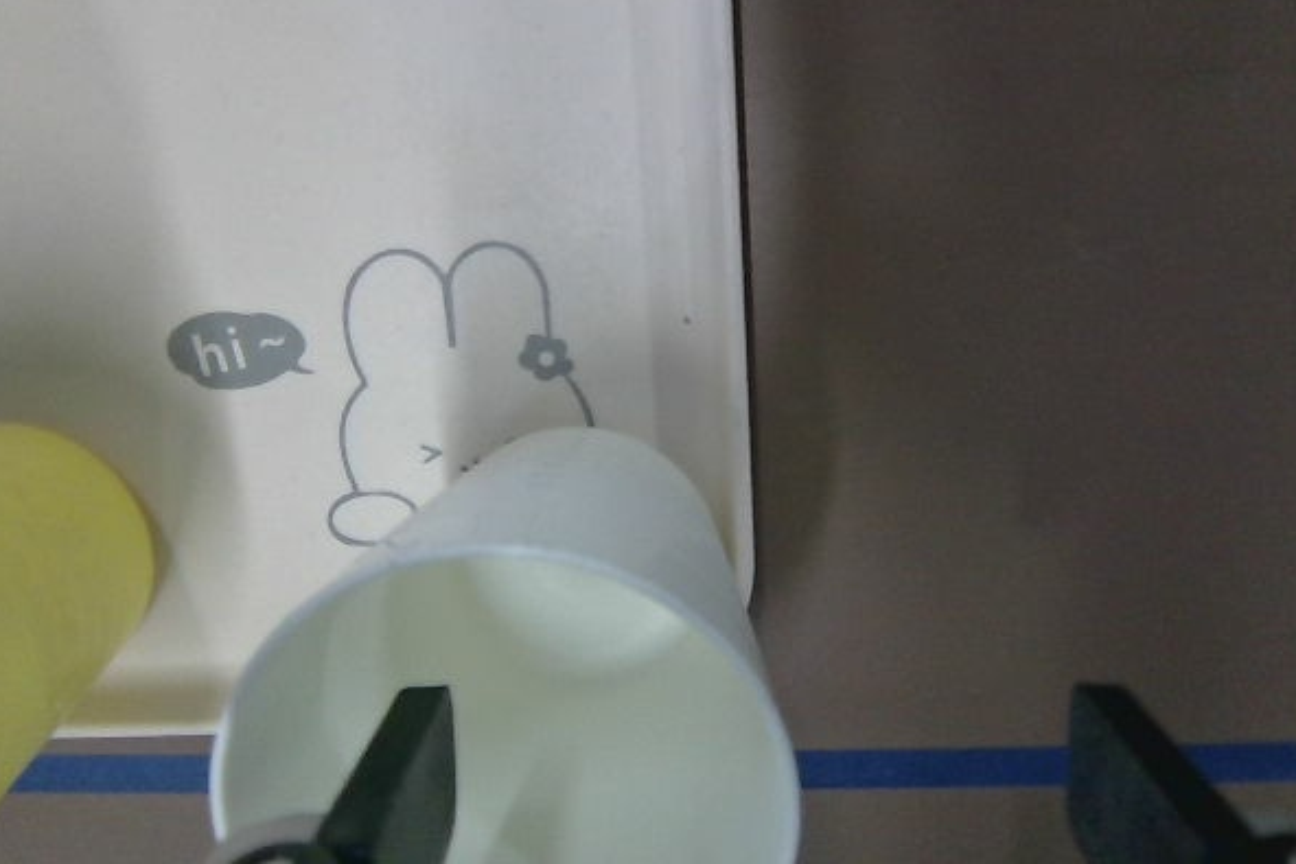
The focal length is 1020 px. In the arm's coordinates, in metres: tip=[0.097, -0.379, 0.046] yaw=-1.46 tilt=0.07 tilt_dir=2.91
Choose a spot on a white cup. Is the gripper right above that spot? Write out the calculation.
White cup: pixel (563, 589)
Where the gripper would land: (771, 707)
Gap right in the image ≈ -0.042 m
Gap up in the image ≈ -0.004 m
Image right, in the arm's axes = (cos(yaw), sin(yaw)) = (cos(-1.46), sin(-1.46)) = (0.111, -0.994)
Image up, in the arm's axes = (-sin(yaw), cos(yaw)) = (0.994, 0.111)
Move = gap right · image right + gap up · image up = -0.042 · (0.111, -0.994) + (-0.004) · (0.994, 0.111) = (-0.009, 0.041) m
New position = tip + move = (0.097, -0.379) + (-0.009, 0.041) = (0.088, -0.338) m
Length of the move = √((-0.009)² + 0.041²) = 0.042 m
Lined up (within 0.02 m)? 0.042 ≥ 0.02, so no
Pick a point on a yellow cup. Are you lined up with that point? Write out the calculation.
Yellow cup: pixel (66, 526)
Where the gripper would land: (771, 707)
Gap right in the image ≈ -0.127 m
Gap up in the image ≈ 0.022 m
Image right, in the arm's axes = (cos(yaw), sin(yaw)) = (cos(-1.46), sin(-1.46)) = (0.111, -0.994)
Image up, in the arm's axes = (-sin(yaw), cos(yaw)) = (0.994, 0.111)
Move = gap right · image right + gap up · image up = -0.127 · (0.111, -0.994) + 0.022 · (0.994, 0.111) = (0.008, 0.129) m
New position = tip + move = (0.097, -0.379) + (0.008, 0.129) = (0.105, -0.250) m
Length of the move = √(0.008² + 0.129²) = 0.129 m
Lined up (within 0.02 m)? 0.129 ≥ 0.02, so no
